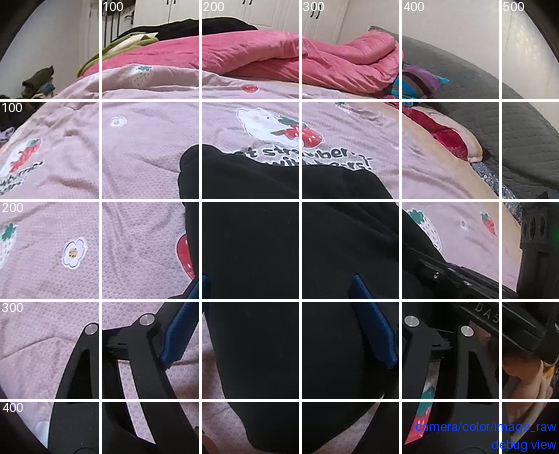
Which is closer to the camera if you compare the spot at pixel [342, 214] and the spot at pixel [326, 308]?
The spot at pixel [326, 308].
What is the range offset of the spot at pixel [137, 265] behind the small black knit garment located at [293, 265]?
24 millimeters.
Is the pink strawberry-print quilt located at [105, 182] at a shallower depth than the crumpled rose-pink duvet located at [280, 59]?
Yep.
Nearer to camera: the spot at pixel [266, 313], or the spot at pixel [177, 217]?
The spot at pixel [266, 313].
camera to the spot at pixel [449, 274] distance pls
120 millimeters.
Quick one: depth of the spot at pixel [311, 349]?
96 millimeters.
